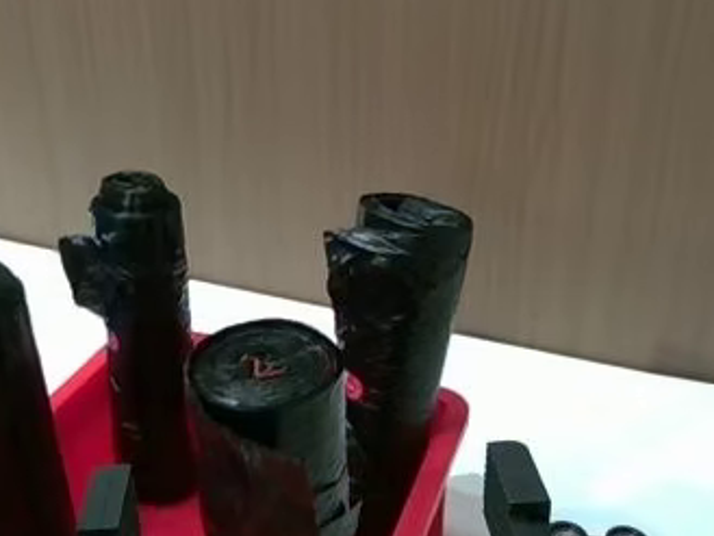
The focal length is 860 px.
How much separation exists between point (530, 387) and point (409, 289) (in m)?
0.224

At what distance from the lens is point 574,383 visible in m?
0.526

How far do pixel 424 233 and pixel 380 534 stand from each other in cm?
13.1

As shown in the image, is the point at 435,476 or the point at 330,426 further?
the point at 435,476

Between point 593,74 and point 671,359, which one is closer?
point 593,74

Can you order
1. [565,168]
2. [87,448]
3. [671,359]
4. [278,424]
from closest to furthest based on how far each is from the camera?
[278,424] → [87,448] → [565,168] → [671,359]

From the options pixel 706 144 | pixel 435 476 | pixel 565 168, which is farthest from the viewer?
pixel 565 168

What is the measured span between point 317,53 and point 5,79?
253 mm

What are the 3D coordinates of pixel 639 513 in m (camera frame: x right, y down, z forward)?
(0.136, 0.118, 0.432)

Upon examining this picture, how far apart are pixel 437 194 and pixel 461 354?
0.104 metres

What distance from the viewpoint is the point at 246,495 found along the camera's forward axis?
231mm

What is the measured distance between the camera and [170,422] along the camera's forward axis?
1.305 feet

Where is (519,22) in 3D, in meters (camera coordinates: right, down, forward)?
(0.089, -0.135, 0.467)

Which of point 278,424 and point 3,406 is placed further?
point 3,406

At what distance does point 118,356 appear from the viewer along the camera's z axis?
0.380 m

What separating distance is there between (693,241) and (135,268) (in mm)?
311

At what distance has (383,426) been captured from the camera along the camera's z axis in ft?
1.155

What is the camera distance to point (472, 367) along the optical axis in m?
0.540

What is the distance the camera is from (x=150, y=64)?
55.9 cm

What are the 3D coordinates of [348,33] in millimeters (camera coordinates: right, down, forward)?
(-5, -140, 503)

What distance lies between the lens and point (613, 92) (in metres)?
0.468

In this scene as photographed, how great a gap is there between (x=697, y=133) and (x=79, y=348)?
1.291ft

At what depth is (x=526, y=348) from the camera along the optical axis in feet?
1.837
